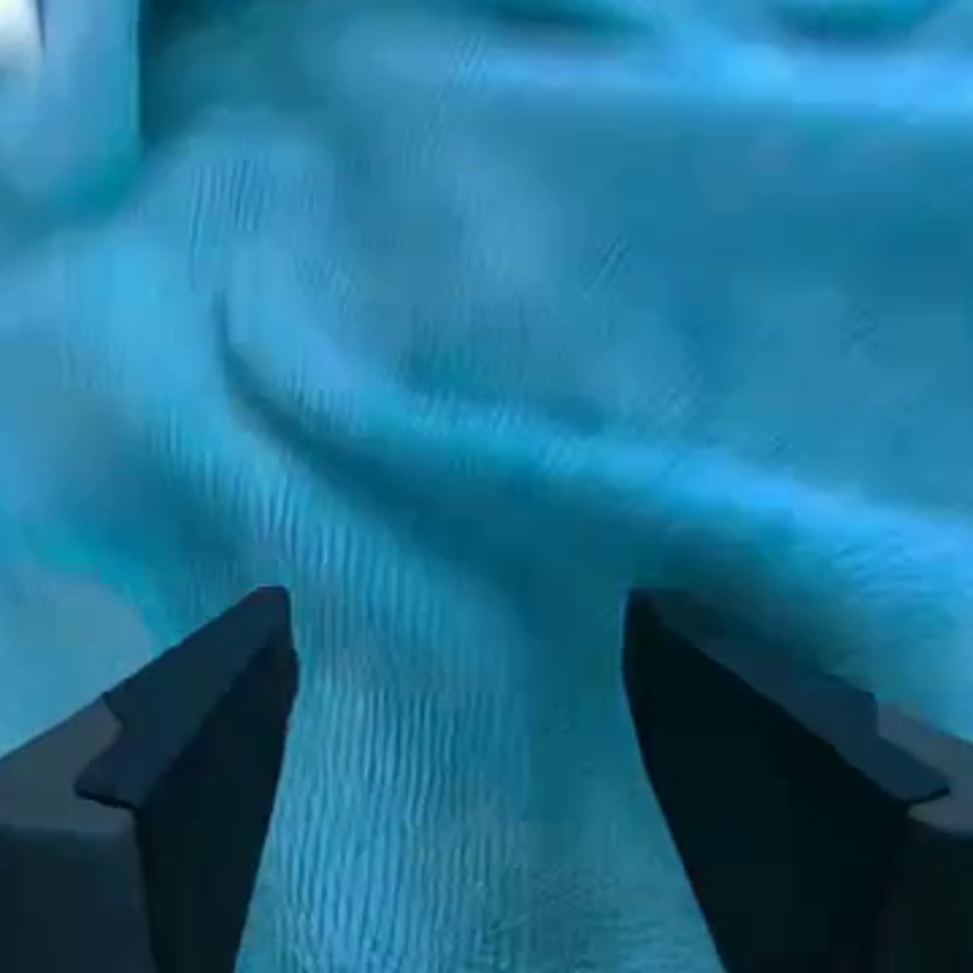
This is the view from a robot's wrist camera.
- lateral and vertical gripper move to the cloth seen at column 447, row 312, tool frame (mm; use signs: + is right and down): (-3, -32)
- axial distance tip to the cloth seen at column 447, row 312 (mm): 45
